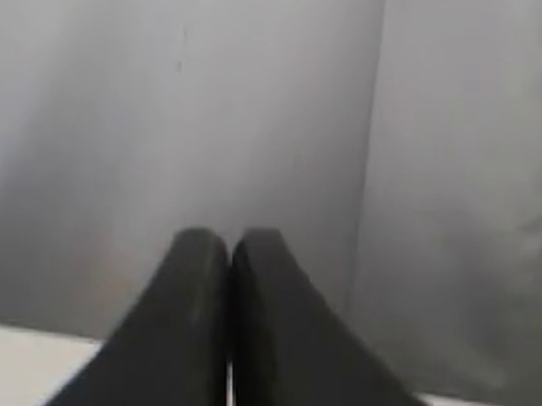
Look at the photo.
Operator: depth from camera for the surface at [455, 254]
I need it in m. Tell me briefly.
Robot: Along the camera's viewing axis, the surface at [455, 254] is 0.764 m out.
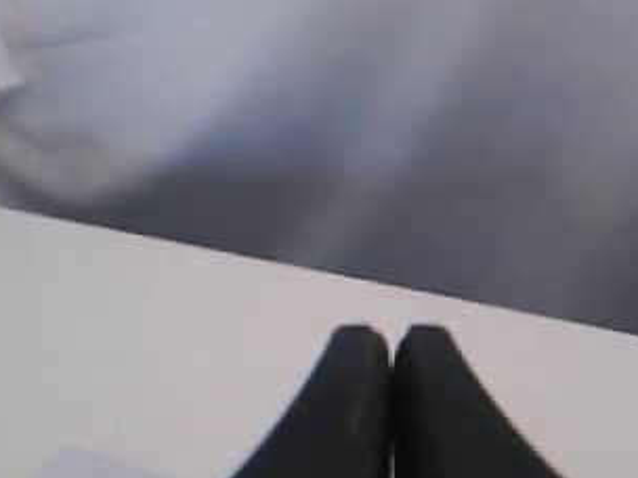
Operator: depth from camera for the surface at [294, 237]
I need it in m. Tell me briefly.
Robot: Along the camera's viewing axis, the surface at [294, 237] is 0.979 m out.
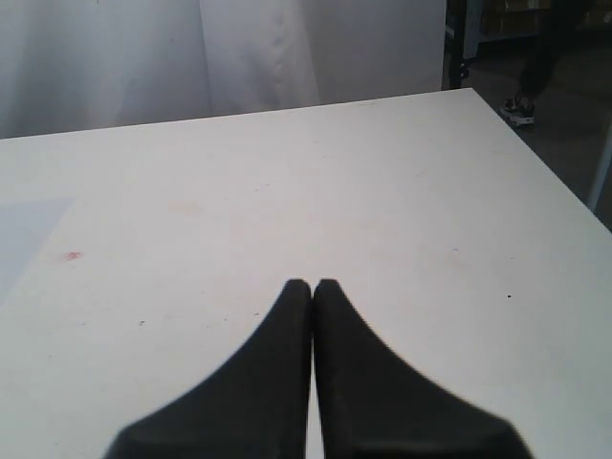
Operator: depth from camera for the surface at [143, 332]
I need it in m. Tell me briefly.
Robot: Along the camera's viewing axis, the surface at [143, 332] is 0.356 m out.
